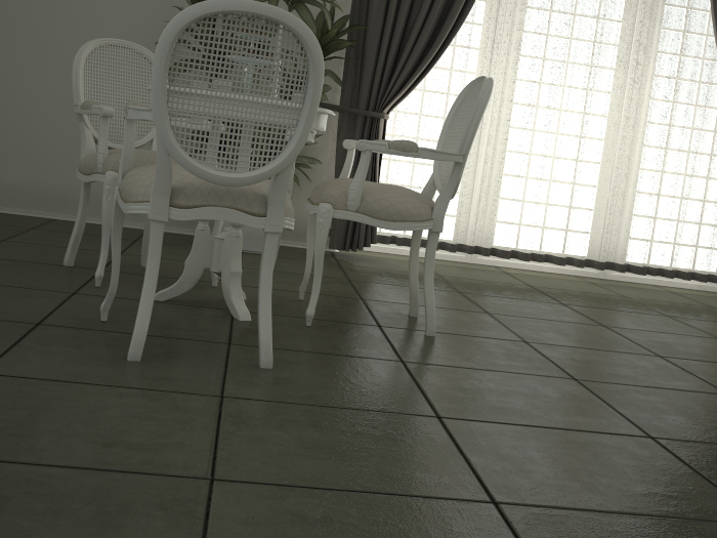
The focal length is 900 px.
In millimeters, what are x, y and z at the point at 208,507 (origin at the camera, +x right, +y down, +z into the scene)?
(-277, 439, 1699)

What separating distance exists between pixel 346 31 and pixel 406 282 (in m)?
1.66

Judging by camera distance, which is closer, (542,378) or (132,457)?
(132,457)

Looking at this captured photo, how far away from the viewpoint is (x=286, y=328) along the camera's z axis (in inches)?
133

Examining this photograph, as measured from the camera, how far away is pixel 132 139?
290cm

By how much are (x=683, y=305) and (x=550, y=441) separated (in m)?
3.58

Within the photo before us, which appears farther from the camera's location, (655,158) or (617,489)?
(655,158)

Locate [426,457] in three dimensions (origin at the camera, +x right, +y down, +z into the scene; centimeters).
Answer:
(16, 44, 214)

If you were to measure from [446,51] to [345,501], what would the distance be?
14.9 feet

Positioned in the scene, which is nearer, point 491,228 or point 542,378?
point 542,378

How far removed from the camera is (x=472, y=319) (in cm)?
413

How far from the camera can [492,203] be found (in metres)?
6.07

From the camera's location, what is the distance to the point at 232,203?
268 centimetres

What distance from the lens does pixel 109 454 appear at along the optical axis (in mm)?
1897

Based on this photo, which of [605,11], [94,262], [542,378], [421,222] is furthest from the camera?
[605,11]

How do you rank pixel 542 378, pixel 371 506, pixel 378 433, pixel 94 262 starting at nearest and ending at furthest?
pixel 371 506, pixel 378 433, pixel 542 378, pixel 94 262

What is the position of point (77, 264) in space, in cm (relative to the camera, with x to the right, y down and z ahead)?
(-129, -2, 417)

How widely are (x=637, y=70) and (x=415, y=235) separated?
118 inches

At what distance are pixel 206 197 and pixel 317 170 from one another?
3.37m

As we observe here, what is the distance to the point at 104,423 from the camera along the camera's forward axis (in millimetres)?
2082

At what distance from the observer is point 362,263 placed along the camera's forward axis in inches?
221

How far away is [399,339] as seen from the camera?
11.3 ft

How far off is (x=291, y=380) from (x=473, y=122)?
4.50ft
